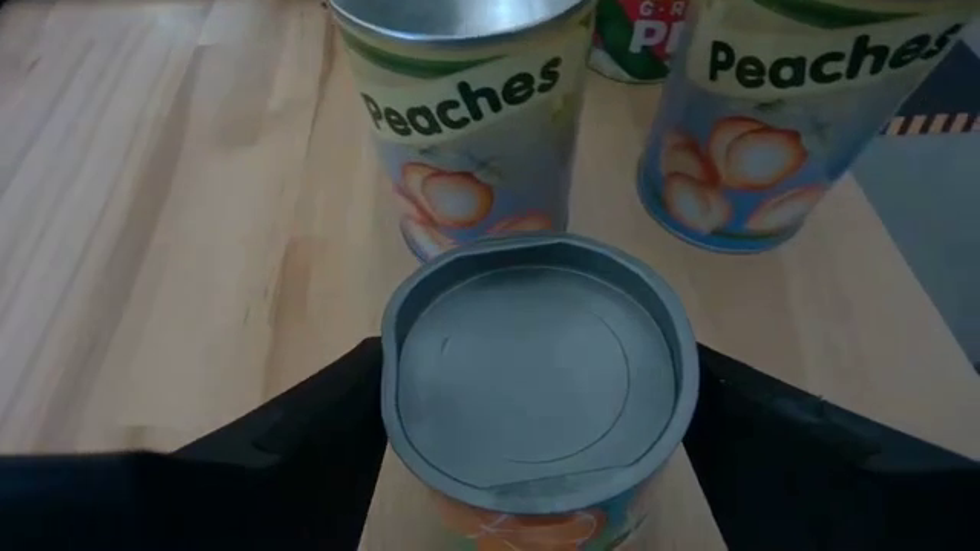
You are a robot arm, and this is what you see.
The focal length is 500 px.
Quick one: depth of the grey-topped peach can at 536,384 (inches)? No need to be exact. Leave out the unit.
4
